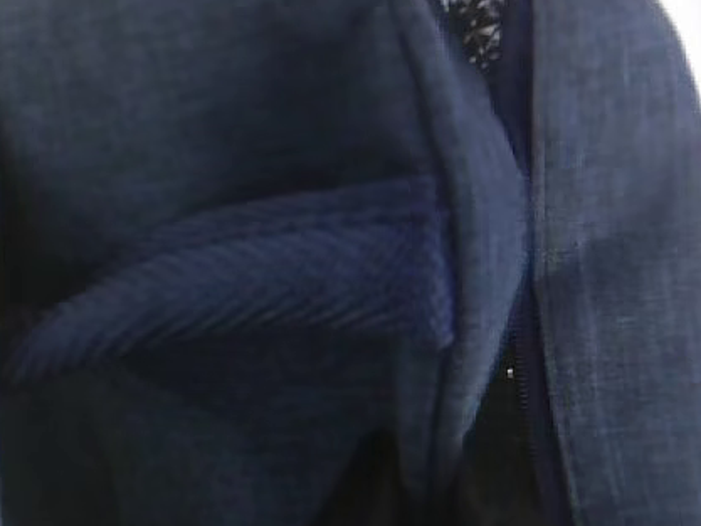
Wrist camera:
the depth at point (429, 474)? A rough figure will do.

10 centimetres.

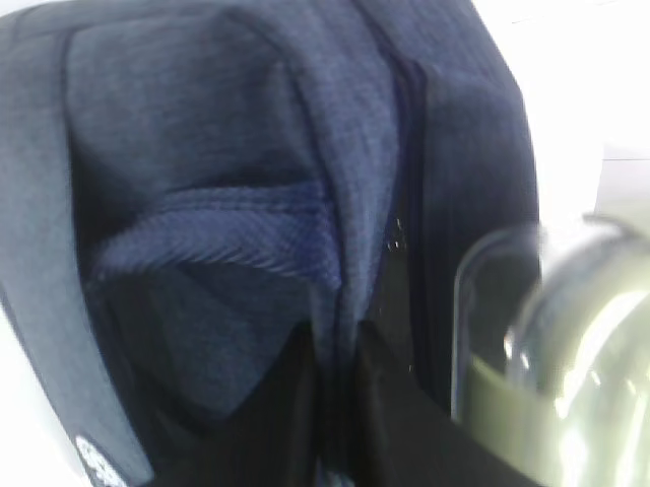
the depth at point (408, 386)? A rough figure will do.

9 centimetres.

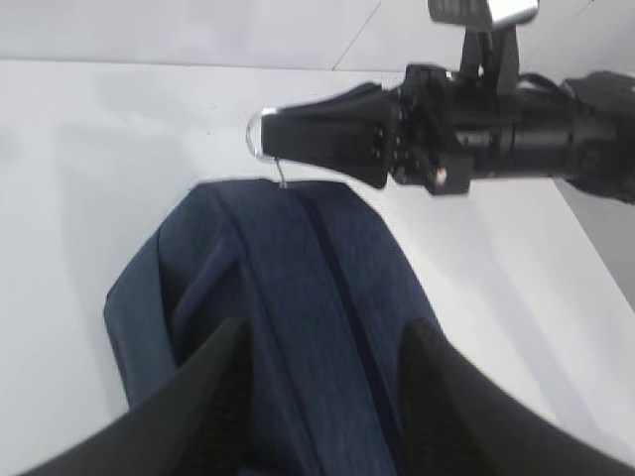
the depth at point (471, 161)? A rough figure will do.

24 centimetres.

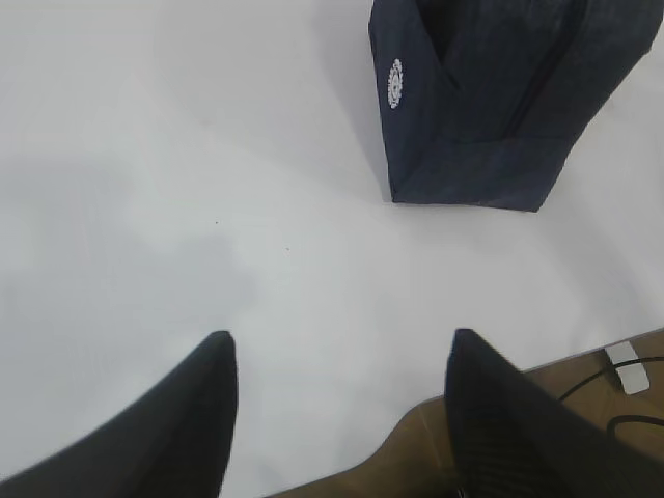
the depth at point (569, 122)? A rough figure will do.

33 centimetres.

